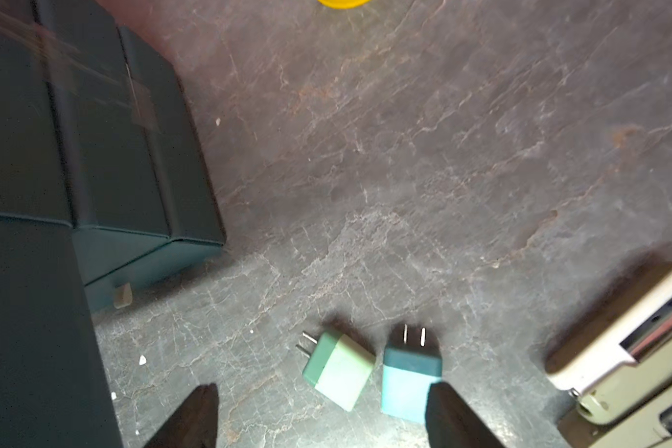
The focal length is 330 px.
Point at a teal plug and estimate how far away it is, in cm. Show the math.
Location: (412, 364)
Opposite edges: (383, 367), (440, 380)
Apparent size = sqrt((440 - 383)**2 + (380 - 367)**2) = 58 px
Actual size ~ 3.9 cm
Distance from the camera = focal length * actual size / apparent size = 330 * 3.9 / 58 = 22.2 cm
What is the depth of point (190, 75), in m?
0.37
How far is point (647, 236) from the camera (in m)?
0.23
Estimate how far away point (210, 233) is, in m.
0.30
